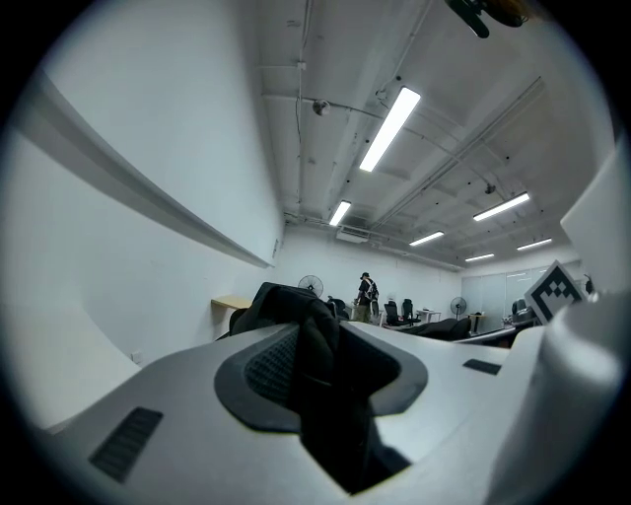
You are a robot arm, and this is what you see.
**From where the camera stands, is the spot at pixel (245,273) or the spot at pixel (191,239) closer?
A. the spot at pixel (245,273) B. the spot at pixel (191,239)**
B

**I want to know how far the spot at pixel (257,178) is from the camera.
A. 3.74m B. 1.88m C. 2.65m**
B

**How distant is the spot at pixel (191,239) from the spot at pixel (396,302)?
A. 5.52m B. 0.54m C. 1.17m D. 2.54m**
A

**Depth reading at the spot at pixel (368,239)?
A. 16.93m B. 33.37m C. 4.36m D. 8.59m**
C

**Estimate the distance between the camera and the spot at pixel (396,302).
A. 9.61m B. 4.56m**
B

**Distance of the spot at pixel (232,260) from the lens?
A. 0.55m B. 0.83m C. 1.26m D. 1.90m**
D

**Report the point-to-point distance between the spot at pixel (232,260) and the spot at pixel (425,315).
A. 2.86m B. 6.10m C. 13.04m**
B

